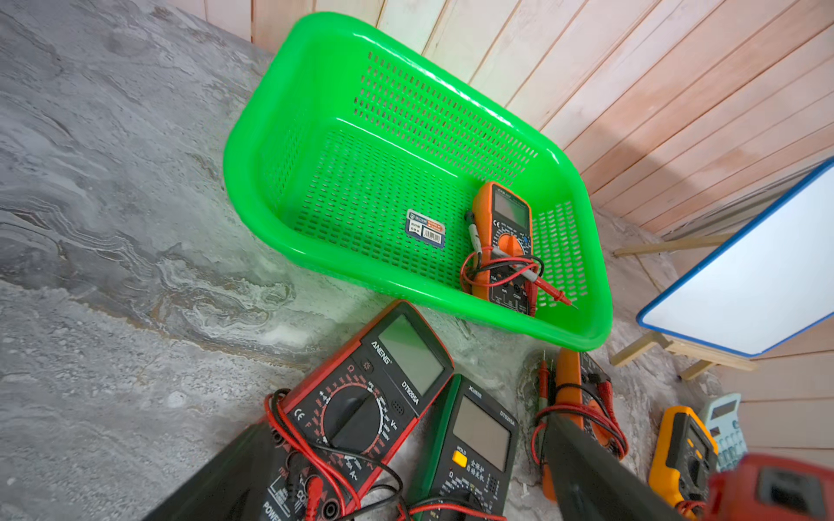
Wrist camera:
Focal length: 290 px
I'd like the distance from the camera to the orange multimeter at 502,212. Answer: About 36.7 centimetres.
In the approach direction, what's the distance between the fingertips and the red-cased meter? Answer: About 9.1 centimetres.
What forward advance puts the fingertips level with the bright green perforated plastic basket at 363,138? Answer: About 33.6 centimetres.
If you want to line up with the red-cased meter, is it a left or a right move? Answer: Left.
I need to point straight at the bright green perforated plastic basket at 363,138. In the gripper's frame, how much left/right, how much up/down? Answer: Left by 5.9 centimetres, up by 5.7 centimetres.
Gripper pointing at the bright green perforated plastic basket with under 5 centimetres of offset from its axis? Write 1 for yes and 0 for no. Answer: 0
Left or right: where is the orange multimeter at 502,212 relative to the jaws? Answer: Right.
